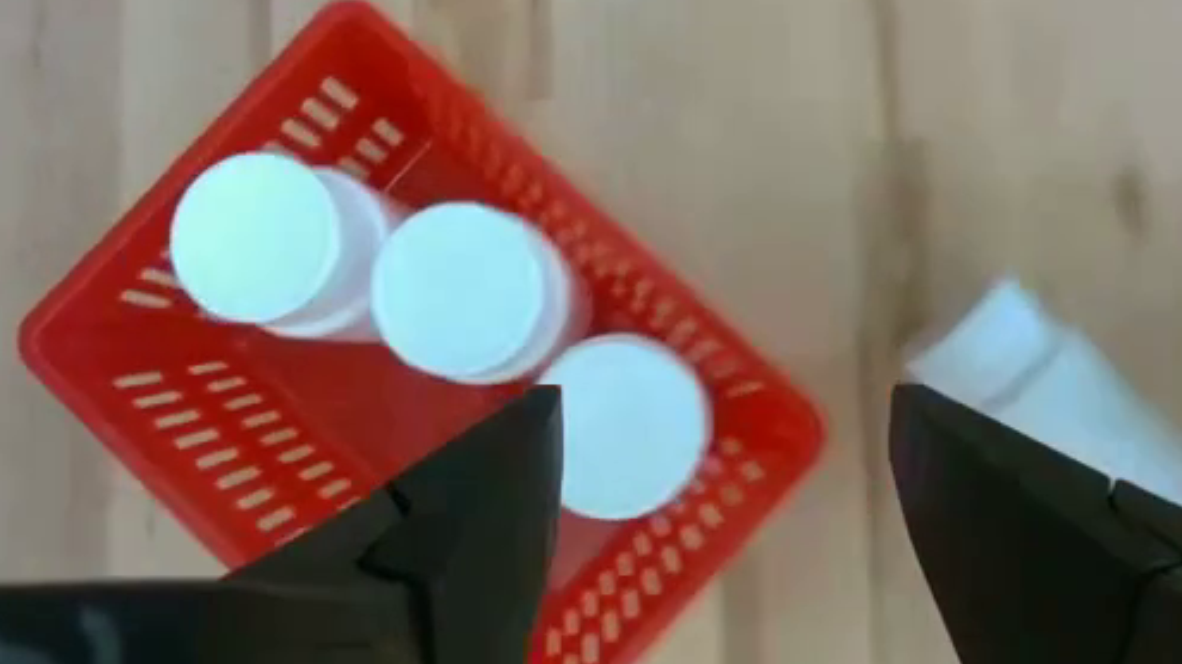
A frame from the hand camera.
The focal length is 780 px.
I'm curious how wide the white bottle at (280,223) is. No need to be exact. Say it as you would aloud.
four centimetres
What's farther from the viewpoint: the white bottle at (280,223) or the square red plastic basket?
the square red plastic basket
